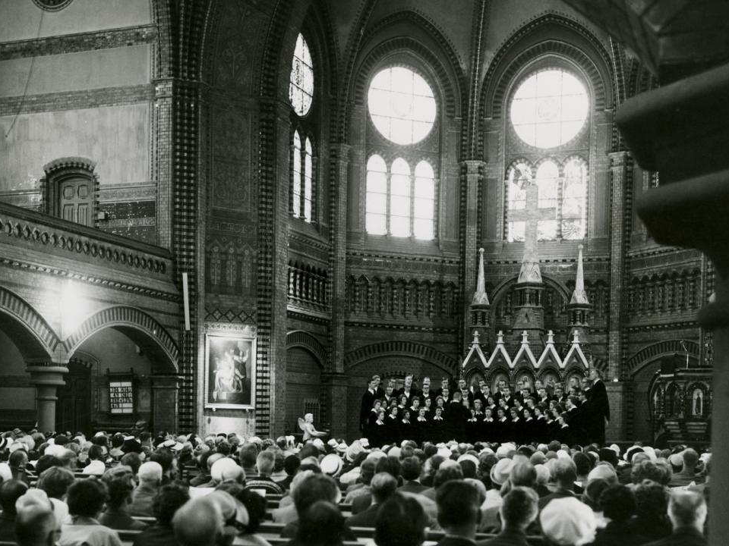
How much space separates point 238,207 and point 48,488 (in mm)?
21029

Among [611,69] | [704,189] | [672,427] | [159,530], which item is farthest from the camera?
[611,69]

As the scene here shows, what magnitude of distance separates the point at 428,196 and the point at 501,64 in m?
5.05

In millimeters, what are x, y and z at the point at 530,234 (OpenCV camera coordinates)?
(5388, -1247, 36465)

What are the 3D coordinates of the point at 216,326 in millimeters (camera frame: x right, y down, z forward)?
(-3741, 1356, 28091)

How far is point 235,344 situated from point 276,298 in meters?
1.77

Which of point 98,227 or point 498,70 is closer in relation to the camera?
point 98,227

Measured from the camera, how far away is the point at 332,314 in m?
35.3

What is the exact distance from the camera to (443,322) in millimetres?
37261

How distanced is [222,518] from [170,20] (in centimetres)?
2327

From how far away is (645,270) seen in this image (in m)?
35.0

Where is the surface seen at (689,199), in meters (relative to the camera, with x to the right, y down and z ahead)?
(0.95, -0.22, 3.31)

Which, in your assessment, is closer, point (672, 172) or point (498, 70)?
point (672, 172)

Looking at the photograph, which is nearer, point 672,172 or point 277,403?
point 672,172

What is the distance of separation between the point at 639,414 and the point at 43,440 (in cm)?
2274

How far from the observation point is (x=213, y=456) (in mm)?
11897

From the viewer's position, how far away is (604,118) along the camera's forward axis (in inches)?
1433

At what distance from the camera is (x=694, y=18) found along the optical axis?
10.7ft

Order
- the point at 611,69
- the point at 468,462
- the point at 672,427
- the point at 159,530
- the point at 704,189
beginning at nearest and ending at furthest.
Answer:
the point at 704,189
the point at 159,530
the point at 468,462
the point at 672,427
the point at 611,69

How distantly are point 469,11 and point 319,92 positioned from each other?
20.0 feet

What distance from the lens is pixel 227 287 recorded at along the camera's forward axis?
28304 mm

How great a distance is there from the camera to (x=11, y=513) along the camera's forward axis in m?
7.26

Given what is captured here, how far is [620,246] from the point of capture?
3551 centimetres
